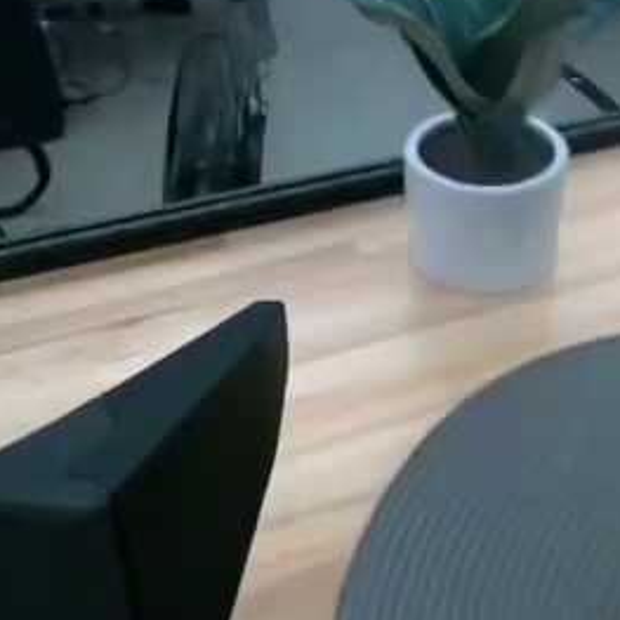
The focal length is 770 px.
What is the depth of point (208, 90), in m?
1.509
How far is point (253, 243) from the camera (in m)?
0.496
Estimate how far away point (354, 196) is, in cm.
52.9
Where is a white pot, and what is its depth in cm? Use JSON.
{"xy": [484, 225], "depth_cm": 42.2}
